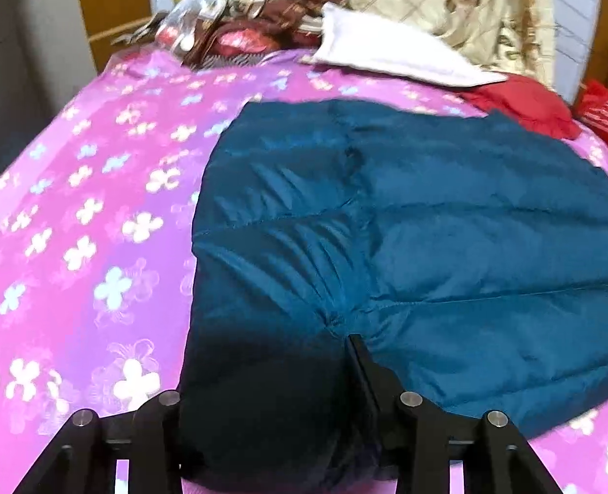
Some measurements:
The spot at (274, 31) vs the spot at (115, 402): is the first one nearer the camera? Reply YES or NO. NO
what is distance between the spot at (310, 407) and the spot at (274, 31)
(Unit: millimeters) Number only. 835
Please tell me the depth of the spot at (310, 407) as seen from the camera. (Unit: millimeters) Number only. 90
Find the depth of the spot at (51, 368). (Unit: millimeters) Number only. 160
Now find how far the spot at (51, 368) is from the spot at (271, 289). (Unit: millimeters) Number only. 197
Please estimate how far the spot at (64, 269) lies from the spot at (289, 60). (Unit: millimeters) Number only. 645
